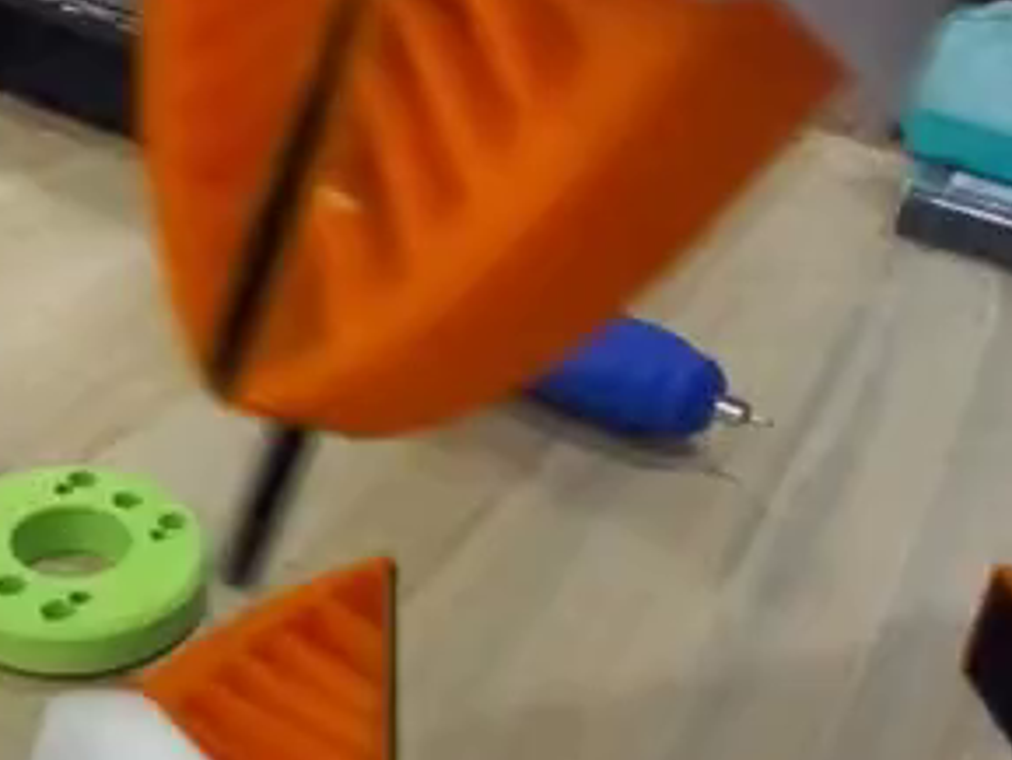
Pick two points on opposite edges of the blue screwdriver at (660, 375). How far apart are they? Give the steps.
Actual span ≈ 4.4 cm
Endpoints: (638, 437), (675, 335)
Span in pixels = √((675 − 638)² + (437 − 335)²) = 109 px
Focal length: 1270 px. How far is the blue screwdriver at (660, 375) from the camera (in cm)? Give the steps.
Depth = focal length × actual span ÷ span in pixels = 1270 × 4.4 ÷ 109 = 51.3 cm
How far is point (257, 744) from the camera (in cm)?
15.0
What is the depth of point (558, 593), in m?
0.455
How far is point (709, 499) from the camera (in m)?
0.516
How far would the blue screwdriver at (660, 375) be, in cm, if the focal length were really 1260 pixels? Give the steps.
Depth = focal length × actual span ÷ span in pixels = 1260 × 4.4 ÷ 109 = 50.9 cm
